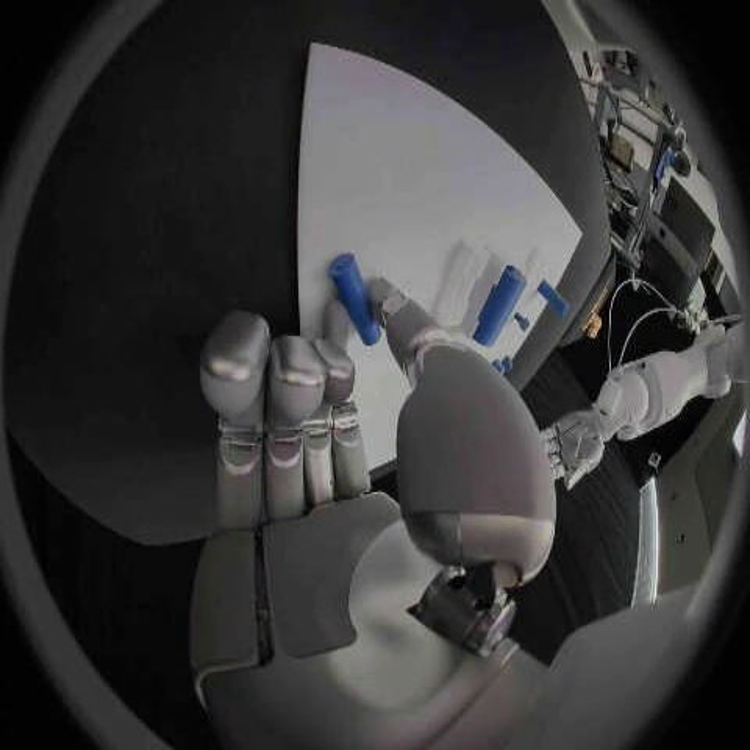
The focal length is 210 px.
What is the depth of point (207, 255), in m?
0.075
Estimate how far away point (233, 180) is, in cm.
6.2
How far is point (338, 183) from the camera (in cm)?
8.2
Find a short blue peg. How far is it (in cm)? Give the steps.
Location: (355, 299)
Opposite edges: (337, 257), (373, 343)
Size in the image = sqrt((373 - 337)^2 + (343 - 257)^2) = 93 px
True size: about 5.2 cm
Depth = focal length * true size / size in the image = 210 * 5.2 / 93 = 11.7 cm
